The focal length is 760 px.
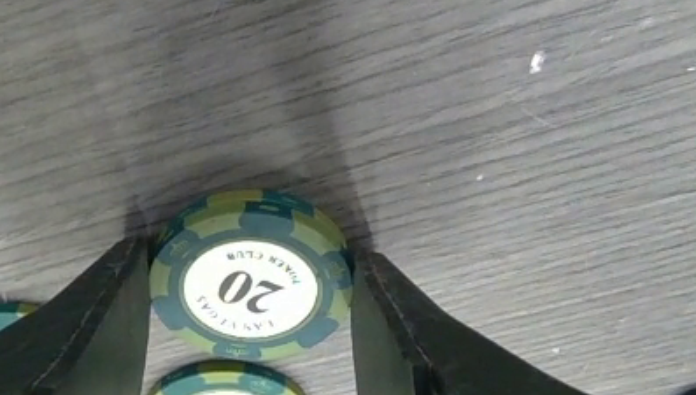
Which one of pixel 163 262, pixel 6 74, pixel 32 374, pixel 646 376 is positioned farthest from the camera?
pixel 646 376

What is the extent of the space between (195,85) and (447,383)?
0.068 m

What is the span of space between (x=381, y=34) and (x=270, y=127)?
2.5 cm

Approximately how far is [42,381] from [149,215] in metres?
0.066

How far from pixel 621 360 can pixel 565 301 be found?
1.00 inches

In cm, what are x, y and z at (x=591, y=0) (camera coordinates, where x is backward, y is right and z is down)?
(-12.5, 3.8, -3.1)

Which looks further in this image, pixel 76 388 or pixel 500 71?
pixel 500 71

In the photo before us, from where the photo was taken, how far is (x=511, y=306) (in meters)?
0.165

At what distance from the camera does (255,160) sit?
137 mm

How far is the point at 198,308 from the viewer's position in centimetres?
14.8

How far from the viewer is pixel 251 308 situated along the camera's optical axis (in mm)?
148

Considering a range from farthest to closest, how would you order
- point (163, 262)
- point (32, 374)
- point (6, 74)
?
point (163, 262)
point (6, 74)
point (32, 374)

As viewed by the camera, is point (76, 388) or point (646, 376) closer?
point (76, 388)

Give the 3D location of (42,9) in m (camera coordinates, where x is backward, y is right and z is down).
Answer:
(-0.115, -0.049, -0.030)

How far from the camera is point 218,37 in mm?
122

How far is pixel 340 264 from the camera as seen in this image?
14.6 cm

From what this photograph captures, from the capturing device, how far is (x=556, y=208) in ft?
0.492

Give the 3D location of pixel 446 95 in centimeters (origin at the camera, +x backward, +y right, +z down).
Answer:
(-13.2, 1.6, -1.8)

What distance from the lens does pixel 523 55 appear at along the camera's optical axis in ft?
0.424

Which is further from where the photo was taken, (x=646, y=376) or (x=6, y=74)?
(x=646, y=376)

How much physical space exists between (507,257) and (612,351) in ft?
0.134

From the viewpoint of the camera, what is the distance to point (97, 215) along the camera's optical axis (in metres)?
0.141

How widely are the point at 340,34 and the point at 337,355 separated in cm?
7.8
